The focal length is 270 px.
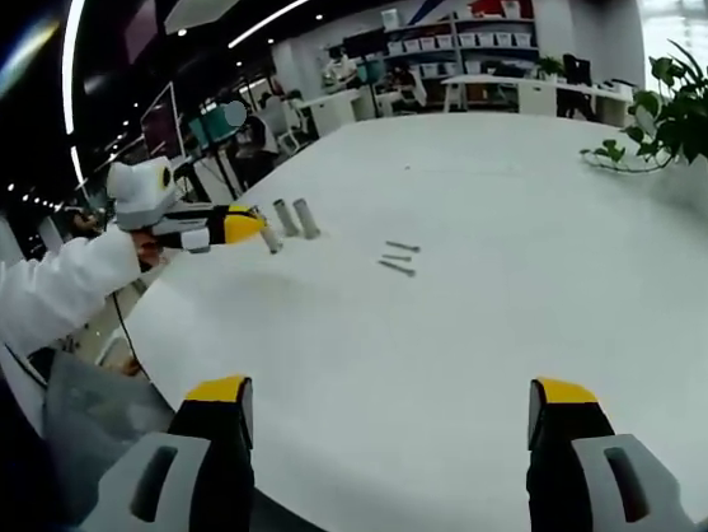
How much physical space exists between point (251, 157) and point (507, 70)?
327.4 cm

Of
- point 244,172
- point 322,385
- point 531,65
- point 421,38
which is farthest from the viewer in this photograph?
point 421,38

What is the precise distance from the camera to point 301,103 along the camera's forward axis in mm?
3340

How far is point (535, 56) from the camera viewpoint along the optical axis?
2.85 meters

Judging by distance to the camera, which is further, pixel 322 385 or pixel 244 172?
pixel 244 172

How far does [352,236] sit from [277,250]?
4.95 inches

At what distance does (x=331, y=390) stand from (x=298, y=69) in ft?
20.24

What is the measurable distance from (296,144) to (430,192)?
2476mm

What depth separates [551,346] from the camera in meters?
0.18

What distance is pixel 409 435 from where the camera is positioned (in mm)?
175

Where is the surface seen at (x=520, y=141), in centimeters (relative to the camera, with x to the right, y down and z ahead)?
(42.0, -32.0, 53.9)

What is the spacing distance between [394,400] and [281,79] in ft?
20.18

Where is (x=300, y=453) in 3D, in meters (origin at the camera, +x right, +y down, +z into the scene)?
(-0.049, 0.157, 0.184)

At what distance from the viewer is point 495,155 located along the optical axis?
19.68 inches

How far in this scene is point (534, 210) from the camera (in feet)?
1.08

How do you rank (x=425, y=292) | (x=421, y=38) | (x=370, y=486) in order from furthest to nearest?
(x=421, y=38), (x=425, y=292), (x=370, y=486)

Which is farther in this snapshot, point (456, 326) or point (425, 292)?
point (425, 292)

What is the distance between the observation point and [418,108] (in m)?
4.34

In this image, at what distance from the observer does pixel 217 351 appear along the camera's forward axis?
0.29 metres

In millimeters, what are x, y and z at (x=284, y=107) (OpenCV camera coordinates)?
(-891, -1912, 2796)

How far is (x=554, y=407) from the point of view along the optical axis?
0.07m

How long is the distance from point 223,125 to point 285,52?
4.53m
